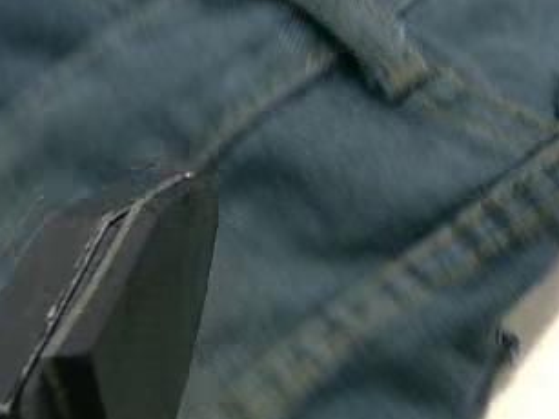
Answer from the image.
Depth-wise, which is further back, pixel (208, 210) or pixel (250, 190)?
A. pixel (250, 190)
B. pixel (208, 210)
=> A
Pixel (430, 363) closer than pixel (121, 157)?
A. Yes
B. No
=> A
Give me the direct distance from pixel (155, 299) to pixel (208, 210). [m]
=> 0.03 m
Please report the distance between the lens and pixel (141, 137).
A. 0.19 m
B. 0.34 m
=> A
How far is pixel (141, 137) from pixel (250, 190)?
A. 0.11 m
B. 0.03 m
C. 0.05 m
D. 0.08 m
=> B
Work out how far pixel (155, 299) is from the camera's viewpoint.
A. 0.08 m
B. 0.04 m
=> A
